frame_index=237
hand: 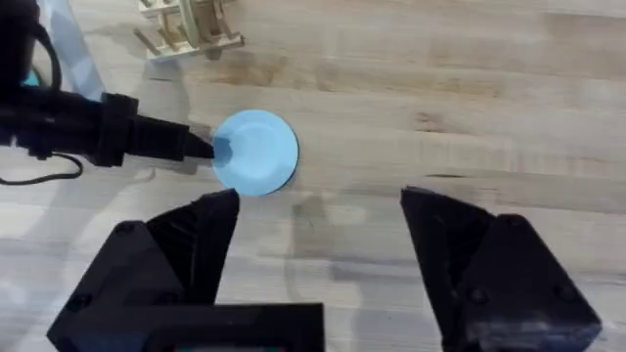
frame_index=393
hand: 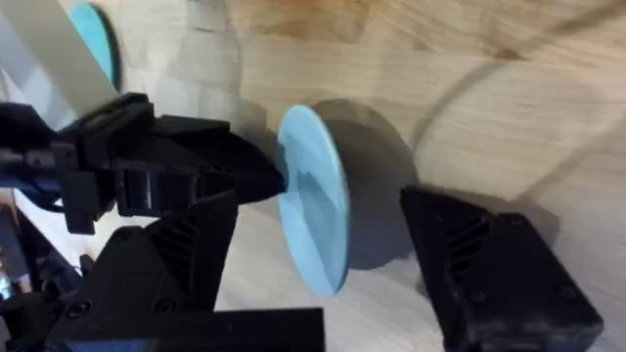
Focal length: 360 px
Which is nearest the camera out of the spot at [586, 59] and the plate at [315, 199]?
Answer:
the spot at [586, 59]
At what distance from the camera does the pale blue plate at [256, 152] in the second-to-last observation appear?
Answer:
about 47.2 centimeters
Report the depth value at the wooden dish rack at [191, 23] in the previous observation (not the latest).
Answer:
about 40.1 centimeters
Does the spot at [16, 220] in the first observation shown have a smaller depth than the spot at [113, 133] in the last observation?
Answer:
nope
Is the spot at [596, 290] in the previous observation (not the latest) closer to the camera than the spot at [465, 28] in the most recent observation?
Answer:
nope
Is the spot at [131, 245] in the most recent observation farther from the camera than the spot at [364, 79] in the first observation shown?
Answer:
nope
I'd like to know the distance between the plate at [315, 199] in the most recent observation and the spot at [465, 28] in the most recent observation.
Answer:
about 11.4 centimeters
